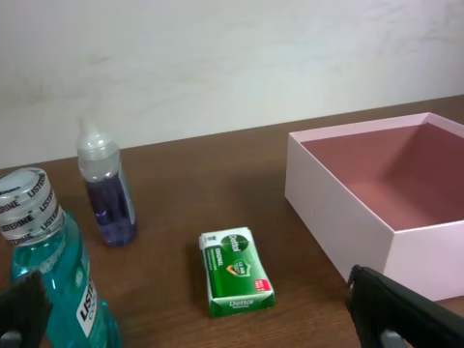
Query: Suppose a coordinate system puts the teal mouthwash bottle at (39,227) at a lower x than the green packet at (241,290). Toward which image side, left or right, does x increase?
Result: right
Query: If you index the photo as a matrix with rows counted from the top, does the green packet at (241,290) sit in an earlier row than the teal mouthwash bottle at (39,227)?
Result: no
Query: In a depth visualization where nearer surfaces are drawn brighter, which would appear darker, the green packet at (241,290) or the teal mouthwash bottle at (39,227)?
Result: the green packet
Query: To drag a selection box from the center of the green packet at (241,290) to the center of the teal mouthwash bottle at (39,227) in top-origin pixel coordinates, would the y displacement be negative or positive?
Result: negative
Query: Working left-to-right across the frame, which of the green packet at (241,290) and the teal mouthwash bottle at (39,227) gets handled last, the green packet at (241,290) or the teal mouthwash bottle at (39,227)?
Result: the green packet
